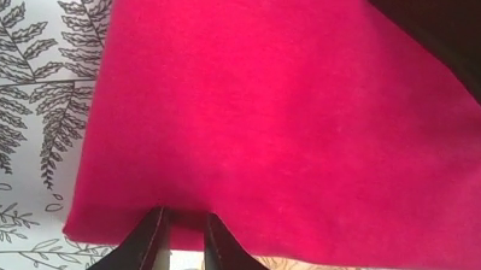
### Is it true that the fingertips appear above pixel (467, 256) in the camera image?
yes

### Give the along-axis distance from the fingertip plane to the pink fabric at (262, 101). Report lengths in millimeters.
19 millimeters

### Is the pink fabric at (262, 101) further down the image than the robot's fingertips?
no

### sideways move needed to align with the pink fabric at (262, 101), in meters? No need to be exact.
right by 0.02 meters

